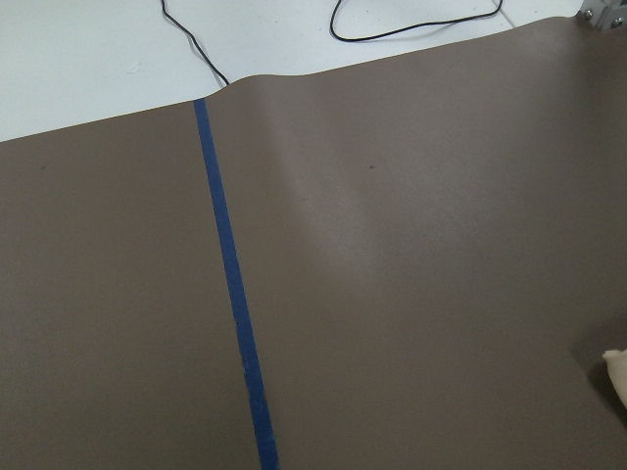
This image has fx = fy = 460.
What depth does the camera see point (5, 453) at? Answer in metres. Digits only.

0.26

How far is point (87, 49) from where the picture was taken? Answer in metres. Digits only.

0.60

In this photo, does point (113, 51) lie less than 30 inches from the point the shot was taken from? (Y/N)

Y

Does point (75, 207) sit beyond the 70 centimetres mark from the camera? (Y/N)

N

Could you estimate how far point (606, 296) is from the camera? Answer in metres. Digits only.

0.29

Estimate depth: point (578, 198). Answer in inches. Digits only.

13

